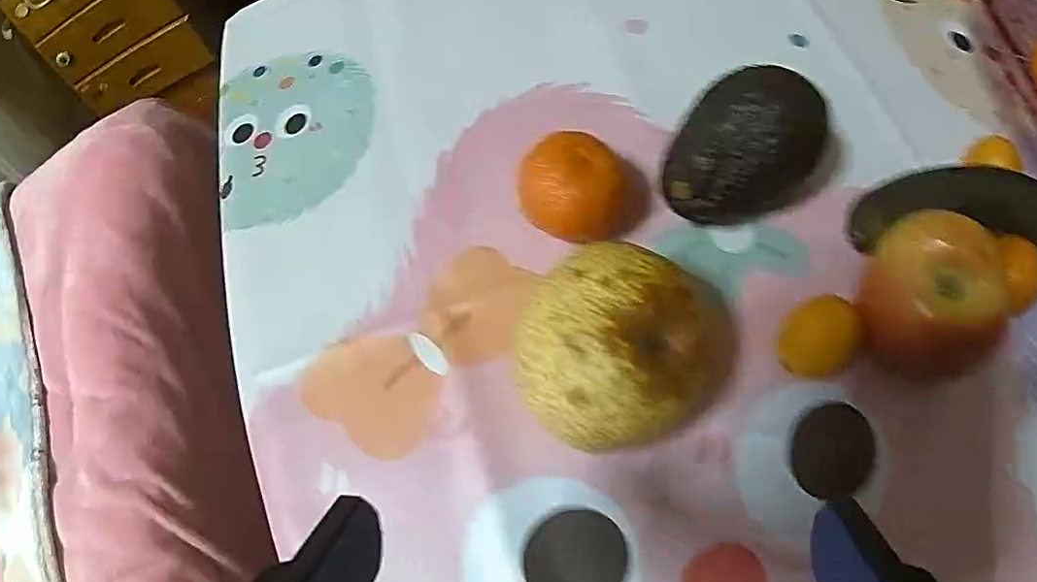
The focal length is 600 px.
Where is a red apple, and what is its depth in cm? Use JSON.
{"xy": [933, 289], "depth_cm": 19.2}
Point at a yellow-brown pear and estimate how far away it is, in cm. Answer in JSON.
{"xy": [621, 348], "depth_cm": 17.8}
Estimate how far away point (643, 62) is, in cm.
27.8
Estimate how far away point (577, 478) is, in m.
0.224
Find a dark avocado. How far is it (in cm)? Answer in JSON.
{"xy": [744, 143], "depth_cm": 21.3}
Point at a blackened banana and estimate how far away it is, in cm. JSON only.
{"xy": [989, 212], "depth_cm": 22.2}
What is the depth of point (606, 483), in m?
0.223
